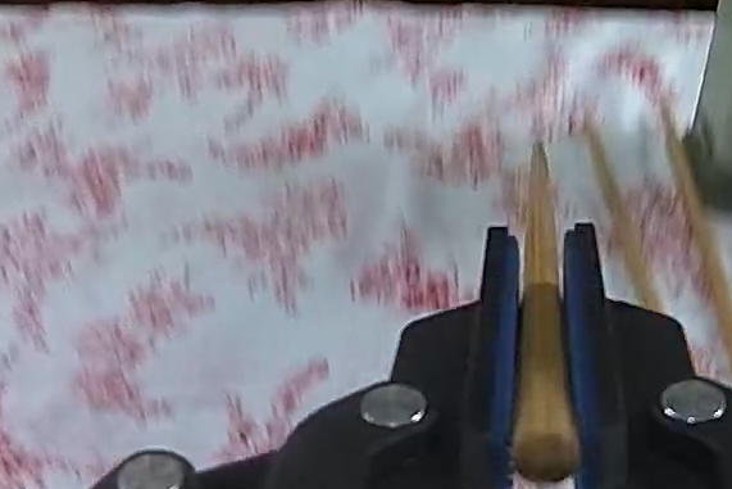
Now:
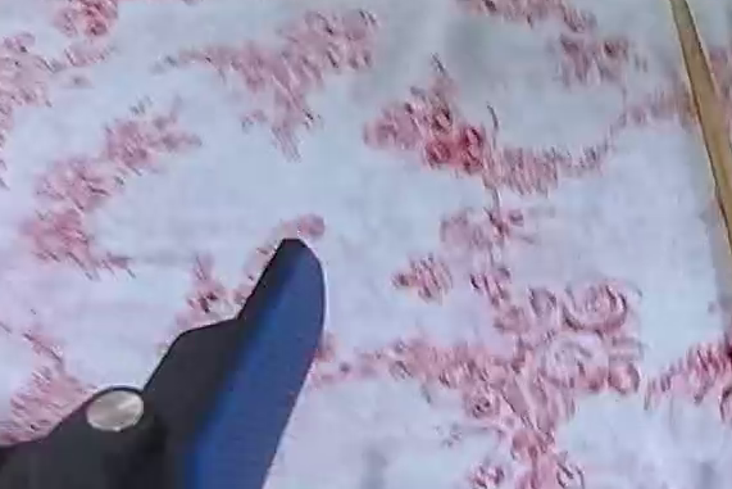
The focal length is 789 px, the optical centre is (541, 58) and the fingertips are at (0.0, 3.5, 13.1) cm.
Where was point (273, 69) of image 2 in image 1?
[266, 238]
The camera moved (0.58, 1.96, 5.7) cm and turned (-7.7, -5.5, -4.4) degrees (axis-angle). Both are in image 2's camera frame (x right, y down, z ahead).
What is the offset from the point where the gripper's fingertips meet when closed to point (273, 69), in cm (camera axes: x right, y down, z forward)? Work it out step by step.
Match in image 1: (266, 238)
Lens distortion: too large to triangulate
Estimated depth ≈ 25.4 cm
Right of the camera ≈ -9.0 cm
Down from the camera ≈ 0.4 cm
From the fingertips = (right, down, depth) − fingertips = (-9.0, 0.4, 25.4) − (0.0, 3.5, 13.1) = (-9.0, -3.1, 12.3) cm
Would the fingertips close on that exact spot? no
